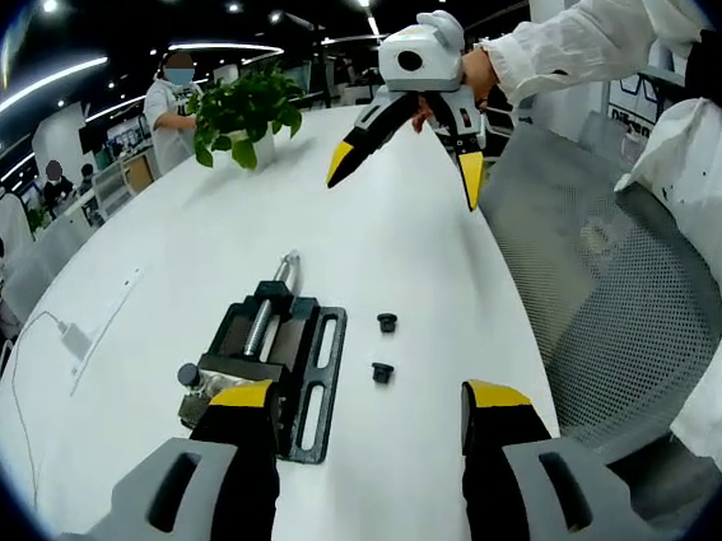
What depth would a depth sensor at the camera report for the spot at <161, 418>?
Somewhere near 0.176 m.

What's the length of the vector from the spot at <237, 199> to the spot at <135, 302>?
Just about 0.319 m.

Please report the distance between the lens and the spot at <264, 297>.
Maybe 0.237 m.

